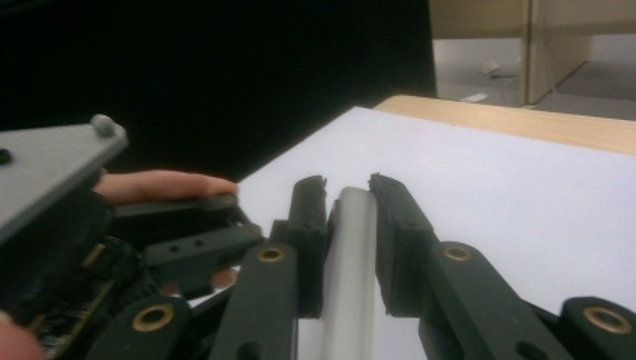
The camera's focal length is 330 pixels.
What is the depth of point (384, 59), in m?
1.49
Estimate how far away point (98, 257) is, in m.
0.12
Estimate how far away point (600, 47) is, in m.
1.84
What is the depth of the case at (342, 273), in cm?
7.8
